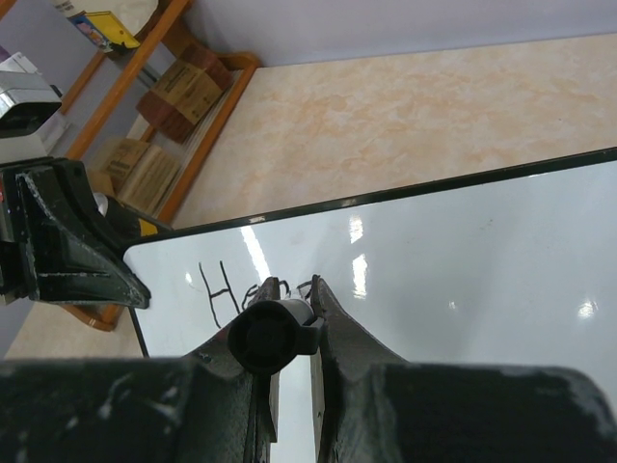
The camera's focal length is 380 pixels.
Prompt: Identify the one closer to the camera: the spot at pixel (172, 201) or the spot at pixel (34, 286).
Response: The spot at pixel (34, 286)

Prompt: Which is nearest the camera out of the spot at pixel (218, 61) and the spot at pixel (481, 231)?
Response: The spot at pixel (481, 231)

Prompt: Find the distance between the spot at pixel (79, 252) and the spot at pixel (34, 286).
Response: 4.1 cm

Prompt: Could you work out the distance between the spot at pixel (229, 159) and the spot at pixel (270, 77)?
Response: 16.0 cm

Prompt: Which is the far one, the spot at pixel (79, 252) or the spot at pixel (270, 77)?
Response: The spot at pixel (270, 77)

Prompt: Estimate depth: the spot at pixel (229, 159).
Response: 58.6 cm

